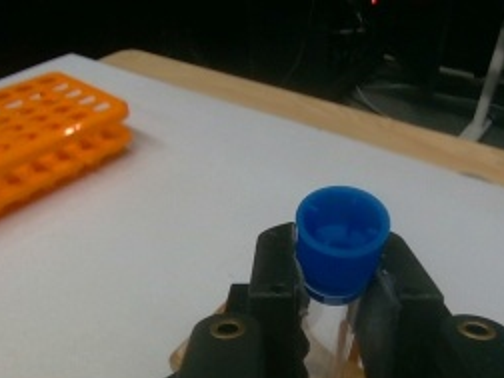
Question: How wide does the round blue screw cap at (341, 215) measure?
(a) 7.2 centimeters (b) 15.7 centimeters (c) 3.3 centimeters (d) 1.5 centimeters
Answer: d

Question: What depth does the camera see the round blue screw cap at (341, 215) at?
(a) 5.5 centimeters (b) 8.3 centimeters
Answer: b

Question: Can u tell how long the round blue screw cap at (341, 215) is
Answer: 2.3 centimeters.

